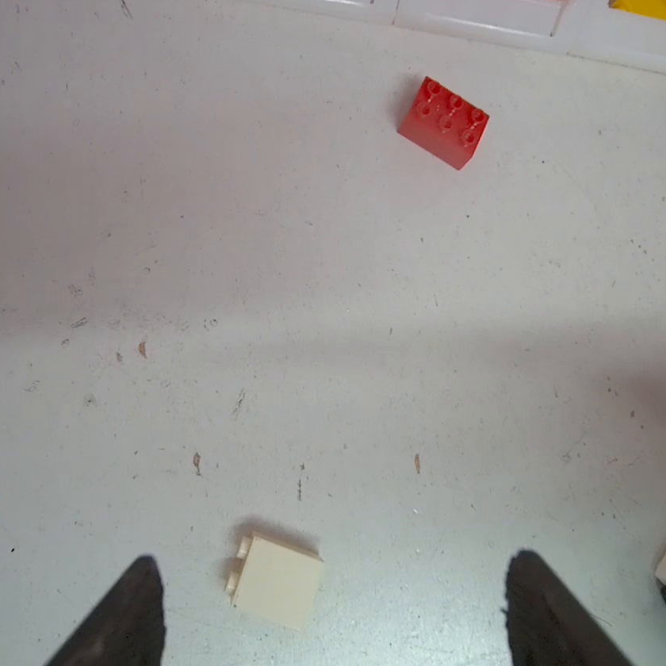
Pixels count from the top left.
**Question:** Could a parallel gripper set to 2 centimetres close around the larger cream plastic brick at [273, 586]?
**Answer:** No

